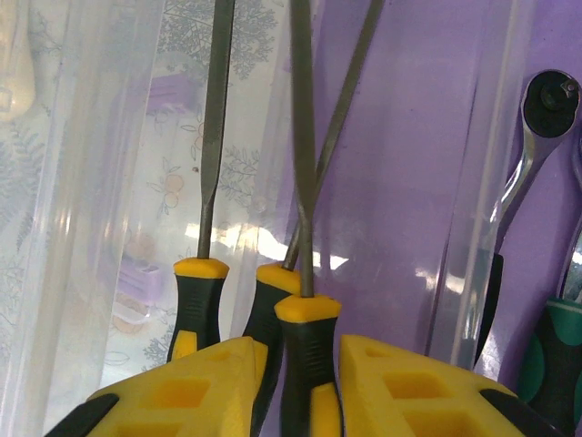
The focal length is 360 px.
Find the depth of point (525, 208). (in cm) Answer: 16
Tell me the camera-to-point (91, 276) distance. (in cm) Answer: 22
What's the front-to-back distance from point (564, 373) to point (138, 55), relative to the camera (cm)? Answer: 7
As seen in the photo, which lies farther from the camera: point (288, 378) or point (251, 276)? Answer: point (251, 276)
